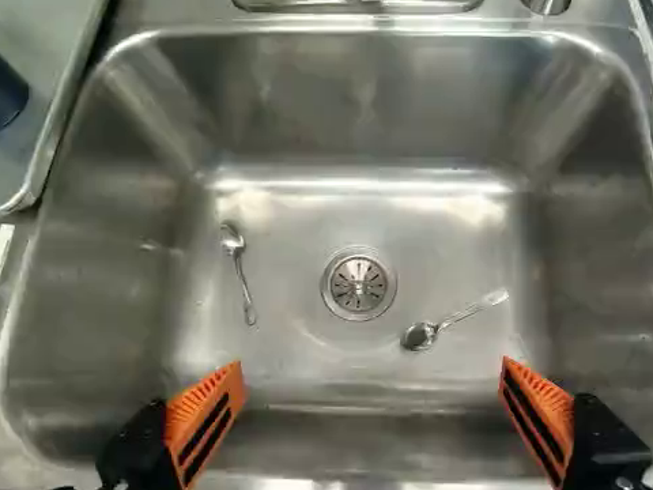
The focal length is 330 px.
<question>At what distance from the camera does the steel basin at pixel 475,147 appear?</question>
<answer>Around 18.0in.</answer>
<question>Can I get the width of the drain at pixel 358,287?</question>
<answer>4.0in, roughly.</answer>
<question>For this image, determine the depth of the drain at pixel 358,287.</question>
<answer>Maybe 19.0in.</answer>
